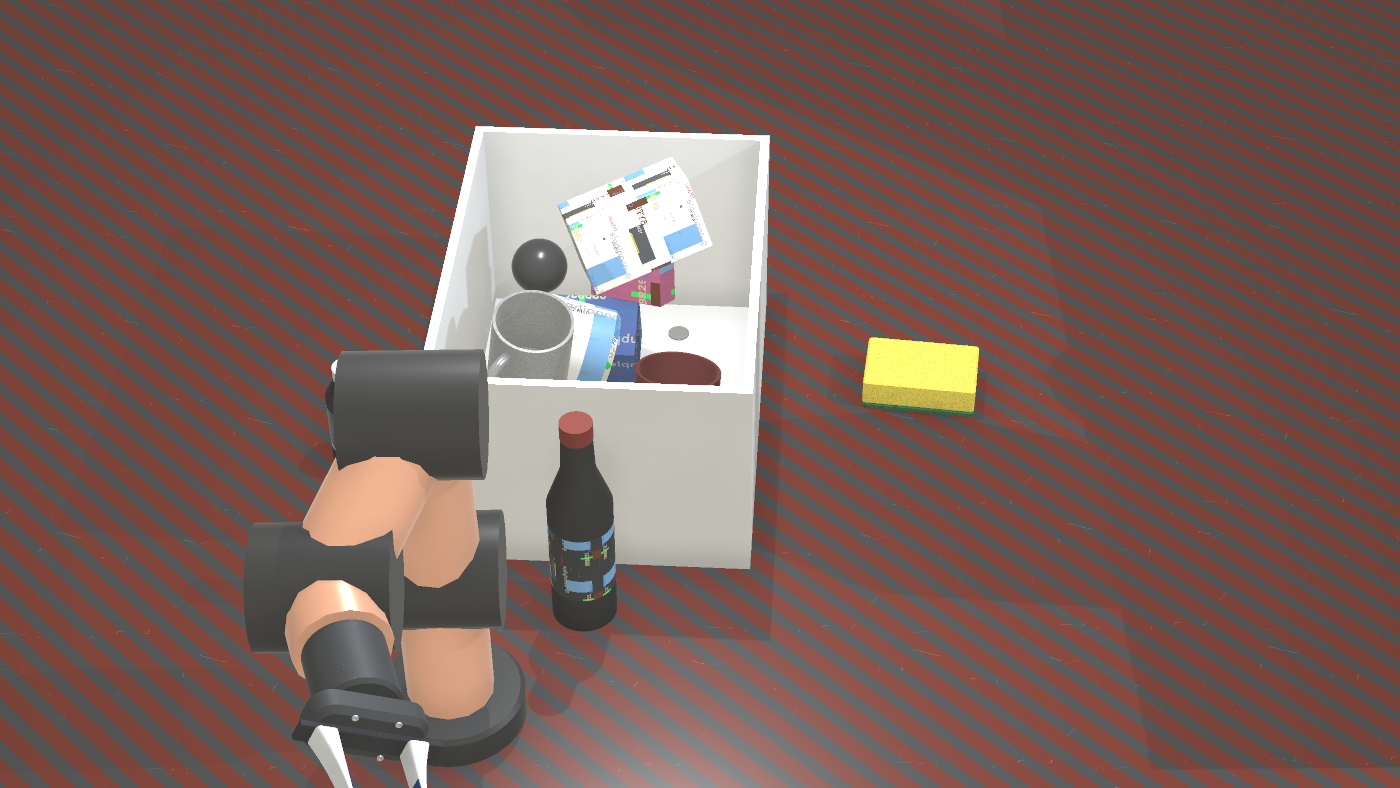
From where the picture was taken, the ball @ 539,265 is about 7.7 feet away.
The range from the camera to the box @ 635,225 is 7.3 feet.
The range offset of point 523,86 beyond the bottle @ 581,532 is 2.5 feet.
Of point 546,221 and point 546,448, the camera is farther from point 546,221.
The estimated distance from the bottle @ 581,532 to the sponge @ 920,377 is 1.5 feet.
